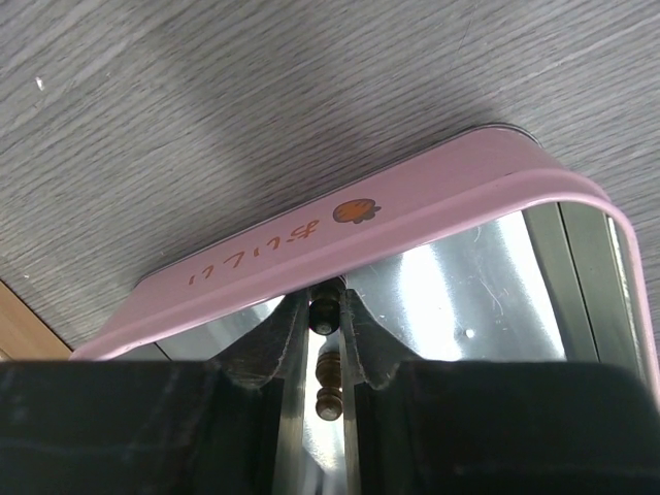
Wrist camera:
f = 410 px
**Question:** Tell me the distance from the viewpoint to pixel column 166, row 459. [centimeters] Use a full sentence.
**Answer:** The z-distance from the camera to pixel column 166, row 459 is 3 cm.

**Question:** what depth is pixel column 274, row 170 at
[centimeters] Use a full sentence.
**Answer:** The distance from the camera to pixel column 274, row 170 is 15 cm.

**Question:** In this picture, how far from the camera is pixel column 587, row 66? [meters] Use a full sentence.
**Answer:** From where the picture was taken, pixel column 587, row 66 is about 0.12 m away.

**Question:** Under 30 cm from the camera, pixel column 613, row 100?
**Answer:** Yes

